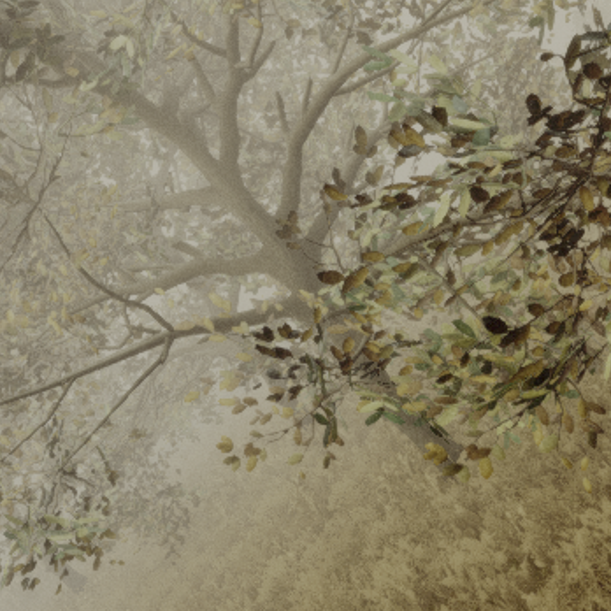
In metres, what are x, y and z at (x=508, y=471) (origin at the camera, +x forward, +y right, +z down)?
(5.66, 2.16, 1.76)

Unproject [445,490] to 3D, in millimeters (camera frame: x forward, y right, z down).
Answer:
(6367, 1662, 2171)

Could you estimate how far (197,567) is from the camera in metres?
10.7

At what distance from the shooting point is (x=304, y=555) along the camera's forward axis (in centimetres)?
776

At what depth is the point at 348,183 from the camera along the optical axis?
661 cm

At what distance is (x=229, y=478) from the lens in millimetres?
13984

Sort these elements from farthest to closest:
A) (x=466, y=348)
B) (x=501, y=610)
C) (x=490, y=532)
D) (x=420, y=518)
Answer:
1. (x=420, y=518)
2. (x=490, y=532)
3. (x=501, y=610)
4. (x=466, y=348)

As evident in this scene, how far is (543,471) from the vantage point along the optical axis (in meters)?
5.41

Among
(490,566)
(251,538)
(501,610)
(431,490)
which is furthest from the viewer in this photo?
(251,538)

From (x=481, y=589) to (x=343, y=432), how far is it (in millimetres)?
5868

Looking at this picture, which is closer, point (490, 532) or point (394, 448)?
point (490, 532)

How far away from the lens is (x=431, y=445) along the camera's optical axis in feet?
9.61

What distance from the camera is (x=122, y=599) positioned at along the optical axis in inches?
521

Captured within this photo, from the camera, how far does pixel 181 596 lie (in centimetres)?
1024

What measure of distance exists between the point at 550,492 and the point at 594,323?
2071 millimetres

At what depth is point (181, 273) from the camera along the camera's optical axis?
20.9ft

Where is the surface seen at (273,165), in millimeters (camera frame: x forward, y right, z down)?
(9199, -445, -2228)

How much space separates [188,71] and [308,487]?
672cm

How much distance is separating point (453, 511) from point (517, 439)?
2.37m

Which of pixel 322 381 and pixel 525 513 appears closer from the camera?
pixel 322 381

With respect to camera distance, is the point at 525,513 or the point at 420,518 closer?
the point at 525,513

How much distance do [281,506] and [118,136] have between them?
7393 mm

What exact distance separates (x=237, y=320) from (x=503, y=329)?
12.4 feet
